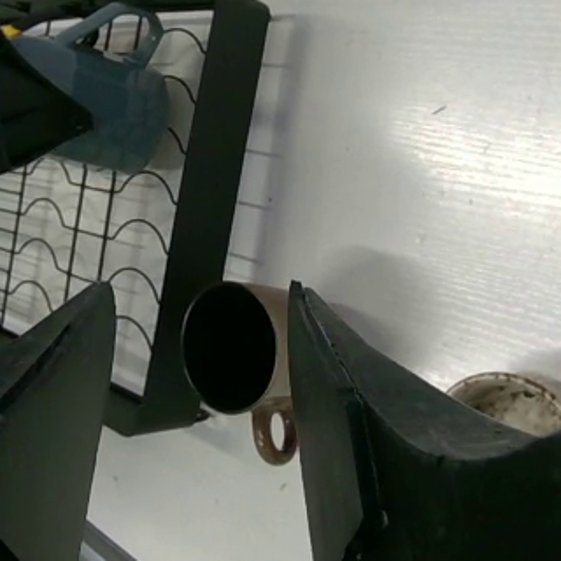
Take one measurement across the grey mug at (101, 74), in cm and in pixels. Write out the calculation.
Physical size: about 11.0 cm
Opposite edges: (82, 21), (137, 171)
Size in pixels = sqrt((137 - 82)^2 + (171 - 21)^2) = 160 px
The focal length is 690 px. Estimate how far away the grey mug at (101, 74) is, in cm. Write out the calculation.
Depth = focal length * physical size / size in pixels = 690 * 11.0 / 160 = 47.4 cm
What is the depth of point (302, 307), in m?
0.125
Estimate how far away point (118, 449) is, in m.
0.529
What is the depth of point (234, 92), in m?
0.424
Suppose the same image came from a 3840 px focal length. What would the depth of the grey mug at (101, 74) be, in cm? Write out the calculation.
Depth = focal length * physical size / size in pixels = 3840 * 11.0 / 160 = 264.0 cm
